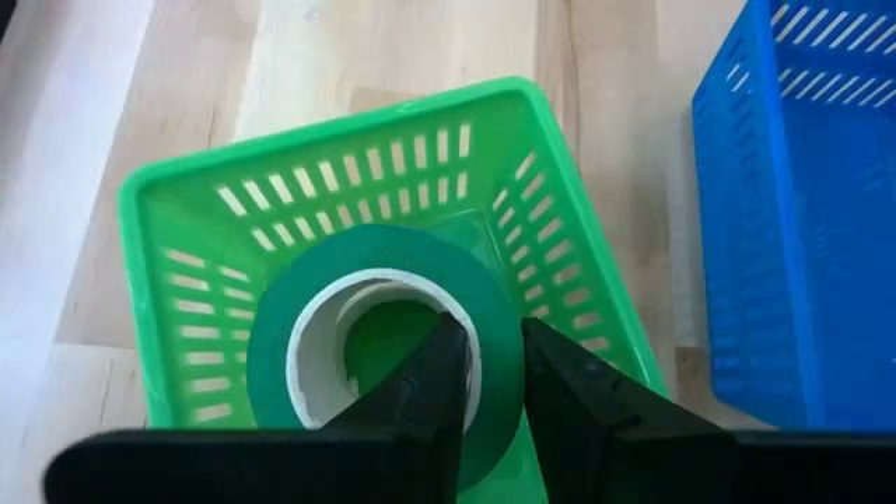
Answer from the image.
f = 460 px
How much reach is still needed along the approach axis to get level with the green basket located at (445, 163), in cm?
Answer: 4.3cm
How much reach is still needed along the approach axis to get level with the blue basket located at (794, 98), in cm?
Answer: 10.6cm
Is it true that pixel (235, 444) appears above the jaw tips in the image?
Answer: no
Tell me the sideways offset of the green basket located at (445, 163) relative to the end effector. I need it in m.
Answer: 0.012m to the left
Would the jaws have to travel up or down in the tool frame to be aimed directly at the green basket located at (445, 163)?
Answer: up
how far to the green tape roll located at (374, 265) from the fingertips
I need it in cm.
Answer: 3.4cm
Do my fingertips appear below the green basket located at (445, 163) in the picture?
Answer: yes
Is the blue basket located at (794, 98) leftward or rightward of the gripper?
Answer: right
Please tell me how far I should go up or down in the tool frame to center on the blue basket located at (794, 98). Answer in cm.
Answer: 5.4cm up
